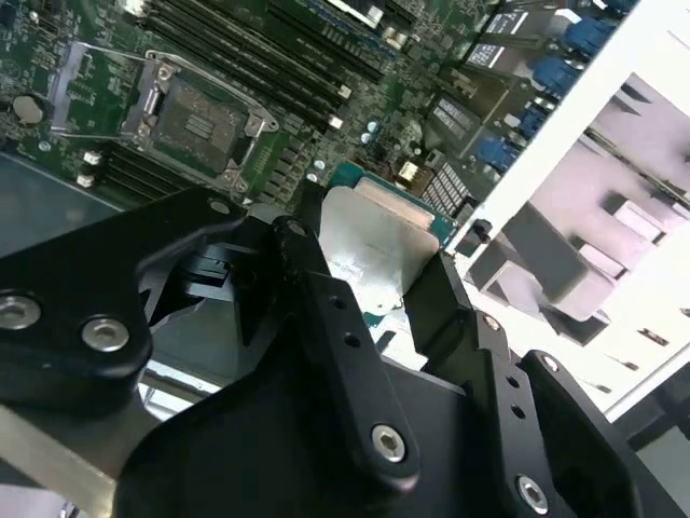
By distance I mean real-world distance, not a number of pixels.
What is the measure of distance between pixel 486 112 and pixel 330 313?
177 mm

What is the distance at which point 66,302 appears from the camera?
62 mm

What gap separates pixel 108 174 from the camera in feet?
1.105

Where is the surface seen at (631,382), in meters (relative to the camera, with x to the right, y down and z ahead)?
(0.323, 0.141, 0.473)

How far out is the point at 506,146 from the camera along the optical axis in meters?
0.208

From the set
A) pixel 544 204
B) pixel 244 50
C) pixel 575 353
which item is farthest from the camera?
pixel 575 353

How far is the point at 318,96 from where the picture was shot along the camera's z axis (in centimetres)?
31.2

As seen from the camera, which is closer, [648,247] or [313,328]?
[313,328]

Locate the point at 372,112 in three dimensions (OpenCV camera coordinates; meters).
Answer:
(0.022, -0.108, 0.320)

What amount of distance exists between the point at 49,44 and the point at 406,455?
365 millimetres

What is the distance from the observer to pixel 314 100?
0.312 meters

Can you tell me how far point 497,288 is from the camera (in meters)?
0.407

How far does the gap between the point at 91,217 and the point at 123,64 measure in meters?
0.115

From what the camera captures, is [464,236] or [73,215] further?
[73,215]

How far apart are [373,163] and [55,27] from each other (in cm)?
23.5

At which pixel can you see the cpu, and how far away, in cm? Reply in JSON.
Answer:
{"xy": [372, 251], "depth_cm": 14.4}

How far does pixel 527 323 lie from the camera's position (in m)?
0.432

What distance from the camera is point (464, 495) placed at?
0.222ft
